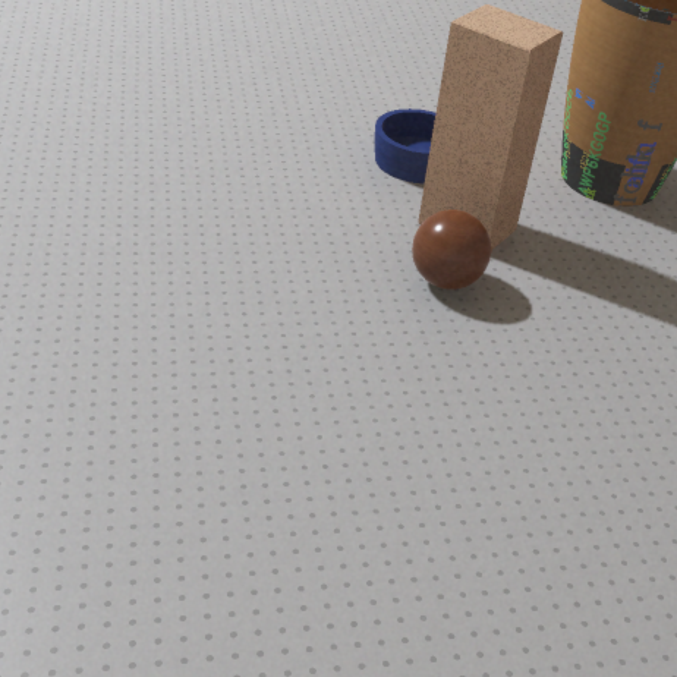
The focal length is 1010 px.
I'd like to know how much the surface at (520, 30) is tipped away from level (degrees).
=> 0
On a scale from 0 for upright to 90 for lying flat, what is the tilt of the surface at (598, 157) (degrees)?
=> 10
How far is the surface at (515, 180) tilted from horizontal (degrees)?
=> 90
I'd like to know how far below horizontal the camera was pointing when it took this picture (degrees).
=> 39
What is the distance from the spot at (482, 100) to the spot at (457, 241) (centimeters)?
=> 8
